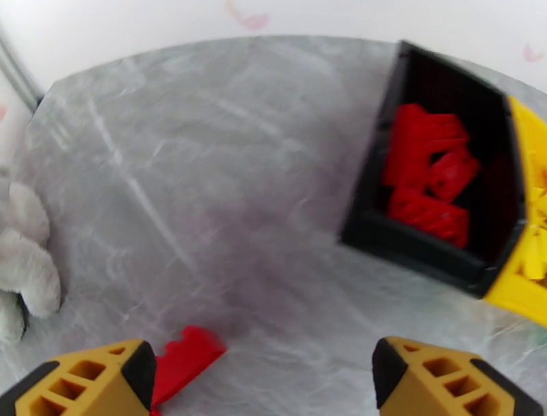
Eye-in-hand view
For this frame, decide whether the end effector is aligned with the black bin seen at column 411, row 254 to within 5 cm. No
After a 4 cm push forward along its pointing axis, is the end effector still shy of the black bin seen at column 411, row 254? Yes
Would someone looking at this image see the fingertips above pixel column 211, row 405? Yes
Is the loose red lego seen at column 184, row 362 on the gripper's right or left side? Left
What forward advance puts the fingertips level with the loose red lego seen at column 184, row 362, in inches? 1.3 in
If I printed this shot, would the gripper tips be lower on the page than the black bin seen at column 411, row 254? Yes
